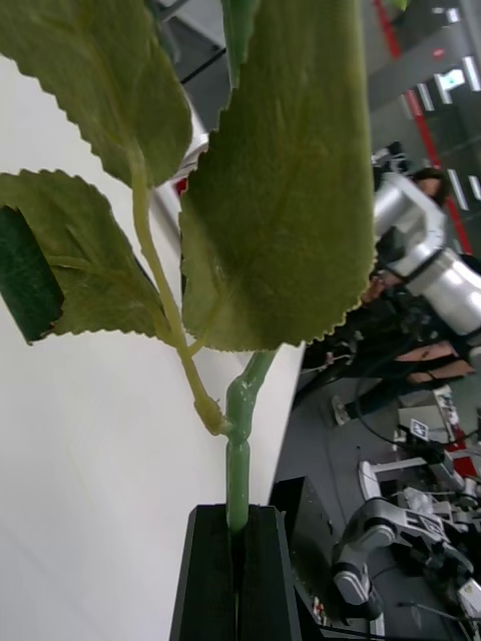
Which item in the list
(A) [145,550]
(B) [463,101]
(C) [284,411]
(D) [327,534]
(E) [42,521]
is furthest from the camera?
(B) [463,101]

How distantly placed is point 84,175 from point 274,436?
1.727ft

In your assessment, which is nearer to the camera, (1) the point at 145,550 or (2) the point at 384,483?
(1) the point at 145,550

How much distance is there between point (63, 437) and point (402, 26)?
6114 mm

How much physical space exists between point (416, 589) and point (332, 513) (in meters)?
2.011

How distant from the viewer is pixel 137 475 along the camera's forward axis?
41.5 centimetres

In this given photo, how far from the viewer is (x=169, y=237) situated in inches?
25.52

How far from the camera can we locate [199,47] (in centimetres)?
380.9

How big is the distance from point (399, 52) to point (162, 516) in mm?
6014

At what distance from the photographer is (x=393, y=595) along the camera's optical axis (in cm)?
327.0

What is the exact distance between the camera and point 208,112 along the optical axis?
3.443m

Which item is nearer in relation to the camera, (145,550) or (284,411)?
(145,550)

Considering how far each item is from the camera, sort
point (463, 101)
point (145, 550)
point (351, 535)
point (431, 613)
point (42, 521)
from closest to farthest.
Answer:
point (42, 521) < point (145, 550) < point (351, 535) < point (431, 613) < point (463, 101)

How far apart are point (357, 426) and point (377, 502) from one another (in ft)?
7.505

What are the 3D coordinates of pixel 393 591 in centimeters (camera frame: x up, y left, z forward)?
(-231.0, -131.9, 330.8)

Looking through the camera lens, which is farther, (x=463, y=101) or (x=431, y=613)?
(x=463, y=101)

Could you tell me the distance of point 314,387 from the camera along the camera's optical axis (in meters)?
1.315

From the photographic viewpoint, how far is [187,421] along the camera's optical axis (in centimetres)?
52.1

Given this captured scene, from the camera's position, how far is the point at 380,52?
4870mm

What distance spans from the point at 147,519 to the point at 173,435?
0.343 feet

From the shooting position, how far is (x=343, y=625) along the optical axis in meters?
1.887

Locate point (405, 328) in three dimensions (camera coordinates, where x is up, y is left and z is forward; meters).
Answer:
(-0.021, -0.489, 1.149)

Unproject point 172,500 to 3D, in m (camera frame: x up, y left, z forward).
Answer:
(-0.206, 0.075, 0.448)
